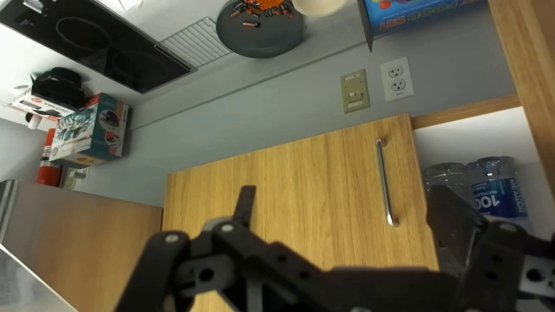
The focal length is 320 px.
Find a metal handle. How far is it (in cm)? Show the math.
Location: (380, 142)
Opposite edges: (379, 137), (393, 226)
Apparent span = √((393 − 379)² + (226 − 137)²) = 90 px
True span ≈ 10.8 cm
Distance from the camera = focal length × true span / apparent span = 320 × 10.8 / 90 = 38.4 cm
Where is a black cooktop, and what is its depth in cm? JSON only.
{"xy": [76, 27], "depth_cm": 92.8}
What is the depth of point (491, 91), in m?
0.704
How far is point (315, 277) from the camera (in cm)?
8.4
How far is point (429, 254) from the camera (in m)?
0.354
